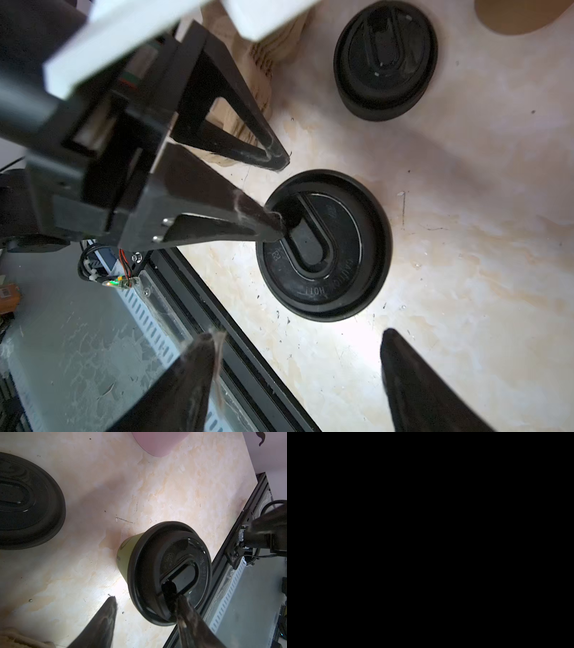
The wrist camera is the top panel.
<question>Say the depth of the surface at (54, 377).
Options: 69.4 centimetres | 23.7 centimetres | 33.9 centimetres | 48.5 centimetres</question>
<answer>48.5 centimetres</answer>
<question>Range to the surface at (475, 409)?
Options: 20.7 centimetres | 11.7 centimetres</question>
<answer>20.7 centimetres</answer>
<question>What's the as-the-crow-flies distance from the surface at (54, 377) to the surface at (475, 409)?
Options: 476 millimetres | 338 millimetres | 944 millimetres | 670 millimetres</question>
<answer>670 millimetres</answer>
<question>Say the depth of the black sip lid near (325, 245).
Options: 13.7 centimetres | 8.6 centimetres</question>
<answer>13.7 centimetres</answer>
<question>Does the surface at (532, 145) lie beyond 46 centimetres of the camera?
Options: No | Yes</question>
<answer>No</answer>
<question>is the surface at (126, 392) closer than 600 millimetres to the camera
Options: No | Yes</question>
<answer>Yes</answer>
